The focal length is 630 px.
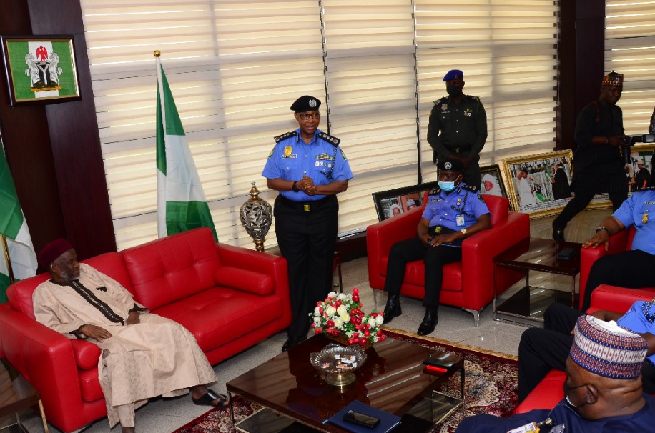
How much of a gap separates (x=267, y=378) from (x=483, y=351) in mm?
1782

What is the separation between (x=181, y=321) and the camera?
14.9 feet

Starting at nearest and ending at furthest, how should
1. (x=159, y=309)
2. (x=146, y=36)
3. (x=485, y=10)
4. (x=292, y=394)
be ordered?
(x=292, y=394), (x=159, y=309), (x=146, y=36), (x=485, y=10)

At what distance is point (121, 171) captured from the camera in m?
5.84

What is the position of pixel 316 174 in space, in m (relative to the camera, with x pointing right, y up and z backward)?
(-0.09, 0.34, -5.20)

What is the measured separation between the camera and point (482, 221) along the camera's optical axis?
211 inches

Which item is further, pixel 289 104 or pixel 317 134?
pixel 289 104

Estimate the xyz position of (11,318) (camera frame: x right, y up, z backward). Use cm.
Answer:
(-204, -66, -413)

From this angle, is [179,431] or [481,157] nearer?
[179,431]

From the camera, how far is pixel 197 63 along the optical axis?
607 cm

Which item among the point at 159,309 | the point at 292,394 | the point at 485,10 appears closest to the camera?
the point at 292,394

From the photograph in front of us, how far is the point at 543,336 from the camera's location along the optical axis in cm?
353

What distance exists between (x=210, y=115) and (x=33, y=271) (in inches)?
88.8

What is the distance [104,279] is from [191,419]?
1.13 metres

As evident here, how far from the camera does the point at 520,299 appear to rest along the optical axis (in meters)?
5.66

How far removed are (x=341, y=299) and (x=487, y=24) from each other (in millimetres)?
5626

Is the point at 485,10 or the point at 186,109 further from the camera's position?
the point at 485,10

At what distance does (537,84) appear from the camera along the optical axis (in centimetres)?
881

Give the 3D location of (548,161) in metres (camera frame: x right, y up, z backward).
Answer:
(3.00, 0.75, -8.59)

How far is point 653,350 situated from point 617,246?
2.12 m

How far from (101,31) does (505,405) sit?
4.48 m

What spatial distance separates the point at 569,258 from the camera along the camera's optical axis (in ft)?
16.8

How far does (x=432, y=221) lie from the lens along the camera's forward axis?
5.61 metres
